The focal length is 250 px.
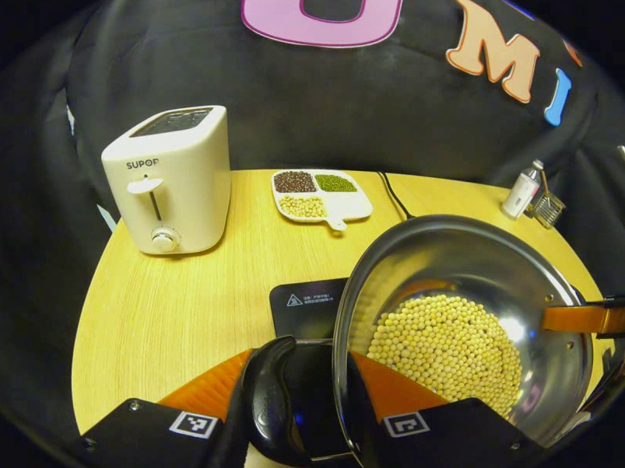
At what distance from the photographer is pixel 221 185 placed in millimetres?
293

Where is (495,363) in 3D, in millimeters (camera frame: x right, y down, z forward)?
(178, 135, 157)

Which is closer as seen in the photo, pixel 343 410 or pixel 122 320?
pixel 343 410

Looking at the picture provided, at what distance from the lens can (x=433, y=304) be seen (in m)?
0.202

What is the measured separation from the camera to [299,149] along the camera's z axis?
0.457 m

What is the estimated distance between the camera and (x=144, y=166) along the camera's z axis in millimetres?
183

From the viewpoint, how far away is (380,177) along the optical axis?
502mm

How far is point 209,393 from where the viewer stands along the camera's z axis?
0.079 metres

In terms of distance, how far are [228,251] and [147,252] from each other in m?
0.107

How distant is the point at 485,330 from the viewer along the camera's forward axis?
18.6cm

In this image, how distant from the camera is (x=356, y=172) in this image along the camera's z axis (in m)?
0.502

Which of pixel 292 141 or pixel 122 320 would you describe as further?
pixel 292 141

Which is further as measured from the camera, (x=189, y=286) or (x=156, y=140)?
(x=189, y=286)

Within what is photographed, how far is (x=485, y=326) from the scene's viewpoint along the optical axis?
0.615 feet

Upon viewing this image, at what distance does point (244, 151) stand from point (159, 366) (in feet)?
1.365

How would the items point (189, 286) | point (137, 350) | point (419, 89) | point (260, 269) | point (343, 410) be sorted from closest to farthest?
1. point (343, 410)
2. point (137, 350)
3. point (189, 286)
4. point (260, 269)
5. point (419, 89)

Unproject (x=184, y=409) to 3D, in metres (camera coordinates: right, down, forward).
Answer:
(-0.048, 0.075, 0.062)

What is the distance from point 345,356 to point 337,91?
440 millimetres

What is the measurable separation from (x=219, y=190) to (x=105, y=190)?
13.75 inches

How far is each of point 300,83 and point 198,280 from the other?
379mm

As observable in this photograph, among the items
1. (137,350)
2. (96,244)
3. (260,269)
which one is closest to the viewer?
(137,350)

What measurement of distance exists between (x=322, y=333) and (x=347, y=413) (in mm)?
109

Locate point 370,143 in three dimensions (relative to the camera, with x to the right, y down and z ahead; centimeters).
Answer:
(11.7, -20.9, 46.5)
